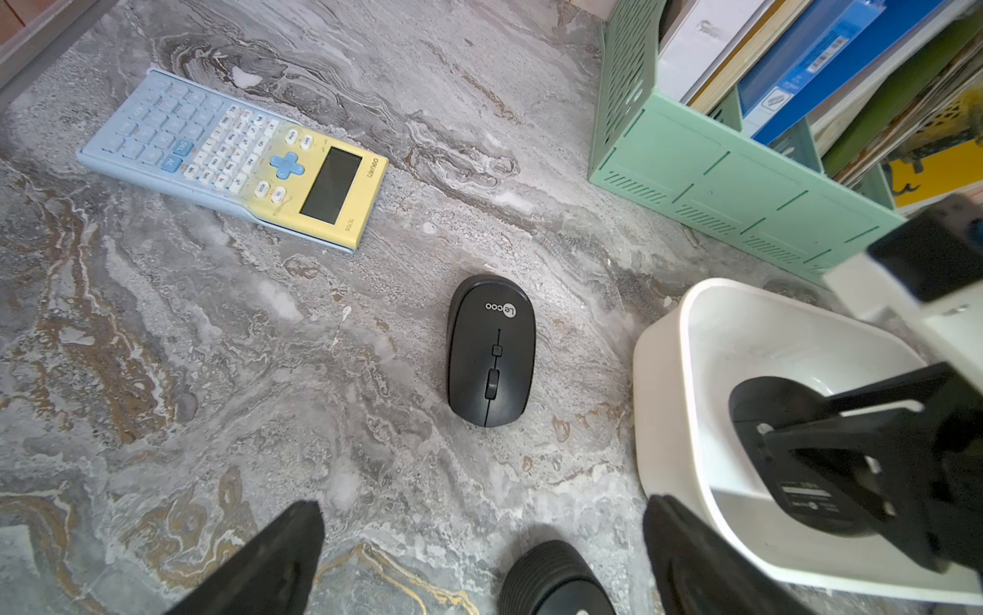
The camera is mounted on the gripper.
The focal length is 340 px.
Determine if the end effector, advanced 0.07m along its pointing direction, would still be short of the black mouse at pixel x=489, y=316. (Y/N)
Y
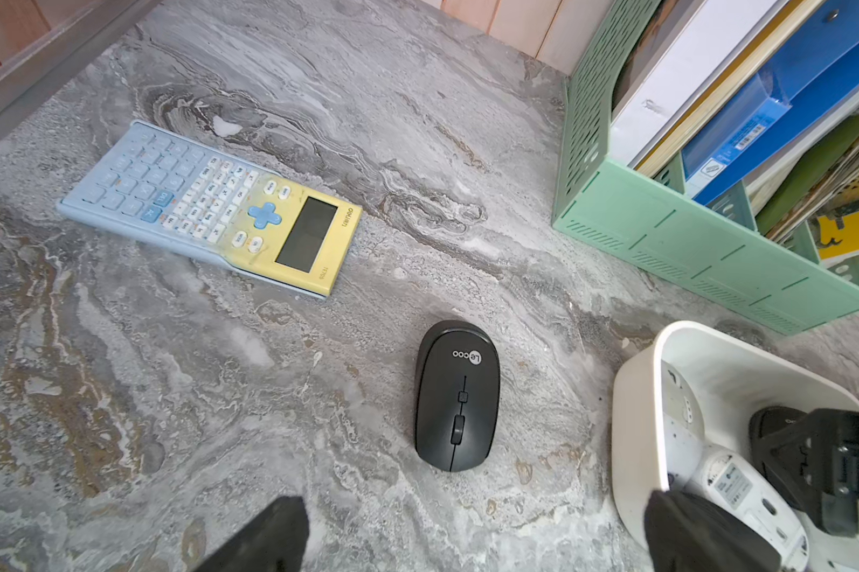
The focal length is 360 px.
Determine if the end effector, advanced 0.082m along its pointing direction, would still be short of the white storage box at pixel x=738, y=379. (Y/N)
Y
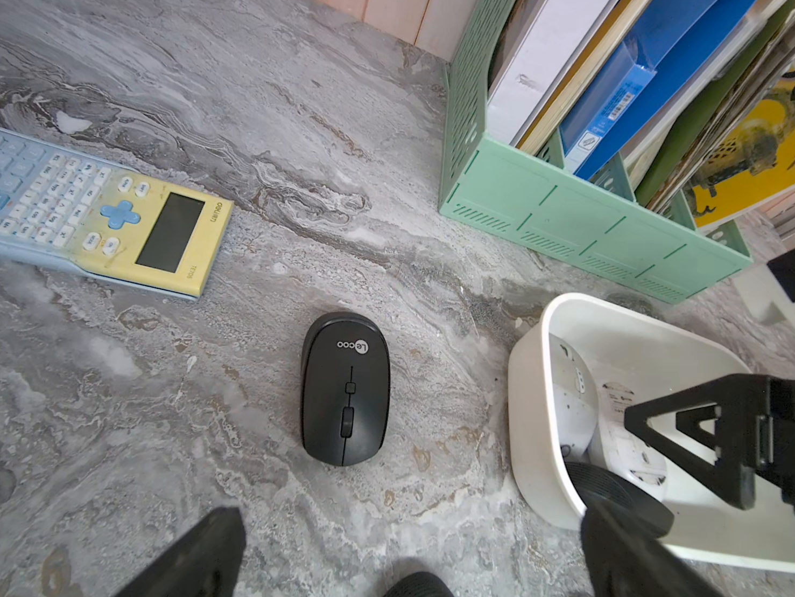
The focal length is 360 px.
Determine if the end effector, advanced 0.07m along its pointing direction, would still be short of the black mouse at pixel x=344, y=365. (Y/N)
Y
